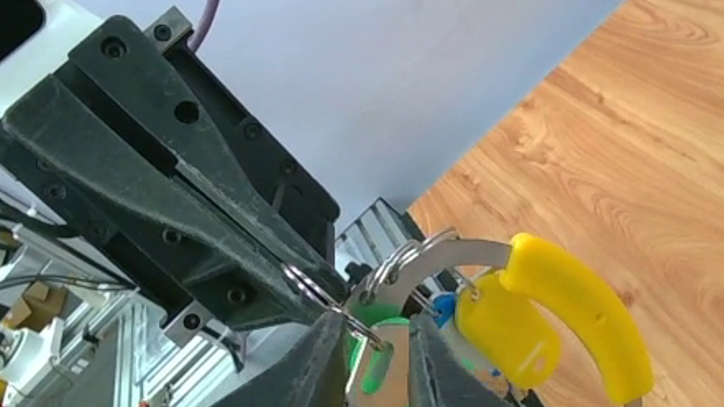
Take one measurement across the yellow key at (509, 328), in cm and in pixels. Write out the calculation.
Actual size ≈ 2.0 cm
Opposite edges: (483, 355), (533, 305)
Size in the image = sqrt((533 - 483)^2 + (355 - 305)^2) = 71 px
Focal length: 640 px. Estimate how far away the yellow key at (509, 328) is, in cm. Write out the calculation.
Depth = focal length * actual size / size in the image = 640 * 2.0 / 71 = 18.0 cm
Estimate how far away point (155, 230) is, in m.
0.212
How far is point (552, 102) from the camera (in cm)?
78.1
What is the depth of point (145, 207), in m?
0.184
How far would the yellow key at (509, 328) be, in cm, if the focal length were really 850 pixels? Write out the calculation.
Depth = focal length * actual size / size in the image = 850 * 2.0 / 71 = 23.9 cm
